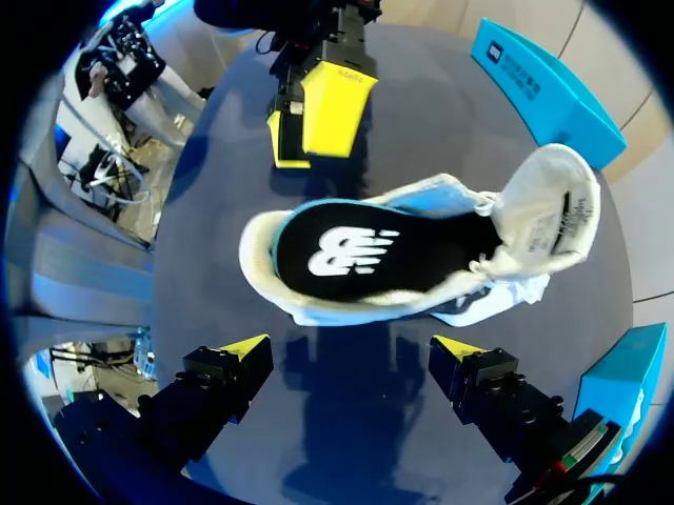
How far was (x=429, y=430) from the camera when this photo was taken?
0.567 feet

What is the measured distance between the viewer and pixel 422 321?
202 millimetres

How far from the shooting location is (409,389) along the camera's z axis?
0.611ft

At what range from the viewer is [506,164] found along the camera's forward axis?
244mm

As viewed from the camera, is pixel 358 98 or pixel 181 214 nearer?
pixel 358 98

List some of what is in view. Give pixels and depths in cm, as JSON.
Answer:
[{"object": "black insole", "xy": [347, 248], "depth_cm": 12.9}]

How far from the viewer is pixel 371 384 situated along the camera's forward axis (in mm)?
189

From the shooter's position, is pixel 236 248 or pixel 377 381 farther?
pixel 236 248

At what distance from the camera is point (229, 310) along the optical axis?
20.9 centimetres

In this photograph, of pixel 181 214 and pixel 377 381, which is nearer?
pixel 377 381

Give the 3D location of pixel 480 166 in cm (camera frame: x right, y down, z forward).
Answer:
(17.3, -12.4, 24.2)

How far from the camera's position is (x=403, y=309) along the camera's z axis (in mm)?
119

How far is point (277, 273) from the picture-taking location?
0.111m

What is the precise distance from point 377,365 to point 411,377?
0.120 feet

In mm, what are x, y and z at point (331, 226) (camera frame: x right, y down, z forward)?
(-11, -18, 120)

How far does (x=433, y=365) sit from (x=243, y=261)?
11.6 centimetres

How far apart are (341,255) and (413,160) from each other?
0.184 m

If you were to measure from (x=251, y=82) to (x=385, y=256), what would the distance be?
17.87 inches
